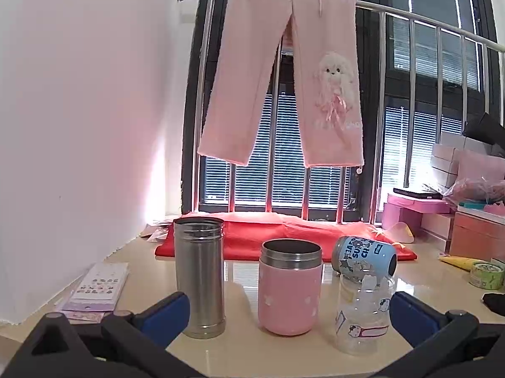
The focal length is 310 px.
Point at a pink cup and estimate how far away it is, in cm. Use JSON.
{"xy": [289, 287], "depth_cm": 36.8}
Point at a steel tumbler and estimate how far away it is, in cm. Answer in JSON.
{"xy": [199, 277], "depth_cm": 35.7}
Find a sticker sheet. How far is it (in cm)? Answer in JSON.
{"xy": [96, 285], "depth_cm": 46.7}
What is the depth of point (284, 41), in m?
0.98
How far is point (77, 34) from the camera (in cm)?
38.5
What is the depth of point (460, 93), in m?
1.14
